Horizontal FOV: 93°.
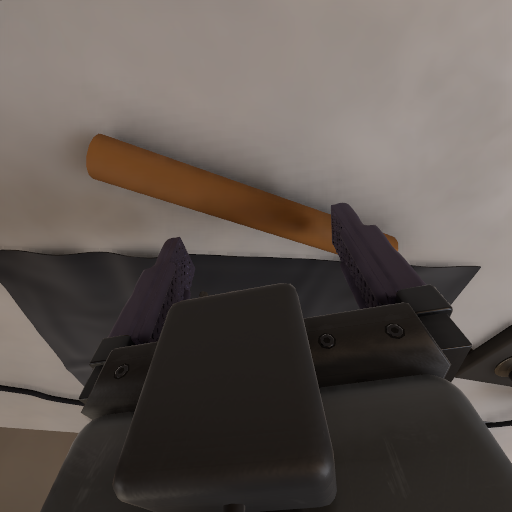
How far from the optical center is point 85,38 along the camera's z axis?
5.06 inches

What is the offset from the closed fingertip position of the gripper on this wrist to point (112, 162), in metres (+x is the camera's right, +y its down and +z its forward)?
(-0.085, -0.044, -0.017)

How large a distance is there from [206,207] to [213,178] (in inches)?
0.75

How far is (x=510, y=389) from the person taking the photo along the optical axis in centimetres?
39.9

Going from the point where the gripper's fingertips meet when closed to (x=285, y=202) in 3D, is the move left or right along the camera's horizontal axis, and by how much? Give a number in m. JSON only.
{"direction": "right", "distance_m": 0.020}

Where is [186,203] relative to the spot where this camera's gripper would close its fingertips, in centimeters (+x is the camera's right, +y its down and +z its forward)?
(-4.6, -2.3, 0.1)

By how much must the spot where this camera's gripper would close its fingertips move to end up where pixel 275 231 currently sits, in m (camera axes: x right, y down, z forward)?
(0.013, -0.007, 0.015)

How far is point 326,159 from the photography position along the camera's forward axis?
169 millimetres

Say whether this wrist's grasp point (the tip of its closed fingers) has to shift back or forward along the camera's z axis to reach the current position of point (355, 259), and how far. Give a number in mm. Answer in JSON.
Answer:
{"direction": "back", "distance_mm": 52}

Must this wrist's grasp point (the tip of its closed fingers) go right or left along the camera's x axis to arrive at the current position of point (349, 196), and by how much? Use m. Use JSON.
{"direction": "right", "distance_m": 0.071}

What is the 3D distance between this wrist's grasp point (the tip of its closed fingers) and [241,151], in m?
0.062

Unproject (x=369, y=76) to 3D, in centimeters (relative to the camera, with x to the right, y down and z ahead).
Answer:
(6.6, -10.5, 14.1)

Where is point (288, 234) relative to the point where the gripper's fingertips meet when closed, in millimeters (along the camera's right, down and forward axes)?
(23, -5, 16)

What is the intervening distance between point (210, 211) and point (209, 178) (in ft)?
0.069

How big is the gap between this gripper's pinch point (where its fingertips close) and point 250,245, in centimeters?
5.4

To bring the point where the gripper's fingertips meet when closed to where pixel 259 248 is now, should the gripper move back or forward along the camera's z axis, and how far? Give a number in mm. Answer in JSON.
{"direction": "forward", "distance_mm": 56}

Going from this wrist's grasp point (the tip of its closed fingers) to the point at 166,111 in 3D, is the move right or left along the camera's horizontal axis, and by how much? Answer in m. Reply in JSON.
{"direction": "left", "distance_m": 0.056}

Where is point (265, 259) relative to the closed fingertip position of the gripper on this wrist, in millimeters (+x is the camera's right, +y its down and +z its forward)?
(8, 14, 62)

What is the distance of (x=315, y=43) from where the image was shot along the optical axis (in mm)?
132

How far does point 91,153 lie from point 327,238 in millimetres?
158
